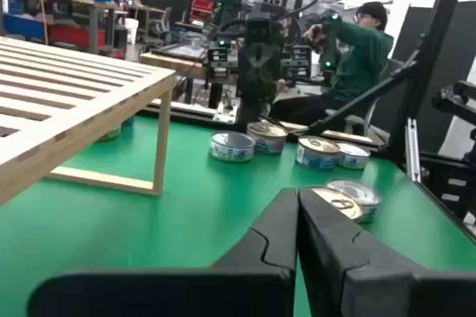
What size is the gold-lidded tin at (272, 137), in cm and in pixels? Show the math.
True span ≈ 7.1 cm
Edges: (251, 137), (285, 137)
Span in pixels = 285 − 251 = 34 px
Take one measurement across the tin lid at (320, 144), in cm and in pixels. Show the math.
True span ≈ 8.4 cm
Edges: (300, 138), (339, 151)
Span in pixels = √((339 − 300)² + (151 − 138)²) = 41 px
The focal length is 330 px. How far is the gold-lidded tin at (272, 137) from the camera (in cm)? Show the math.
Depth = focal length × true span / span in pixels = 330 × 7.1 / 34 = 68.9 cm
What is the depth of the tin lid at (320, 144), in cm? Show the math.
Depth = focal length × true span / span in pixels = 330 × 8.4 / 41 = 67.6 cm
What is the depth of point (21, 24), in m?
3.14
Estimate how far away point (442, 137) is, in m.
1.96
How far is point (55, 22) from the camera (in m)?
3.24
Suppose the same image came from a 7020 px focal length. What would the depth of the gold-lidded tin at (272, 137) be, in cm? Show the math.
Depth = focal length × true span / span in pixels = 7020 × 7.1 / 34 = 1465.9 cm
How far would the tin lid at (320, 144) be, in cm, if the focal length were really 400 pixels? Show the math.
Depth = focal length × true span / span in pixels = 400 × 8.4 / 41 = 82.0 cm
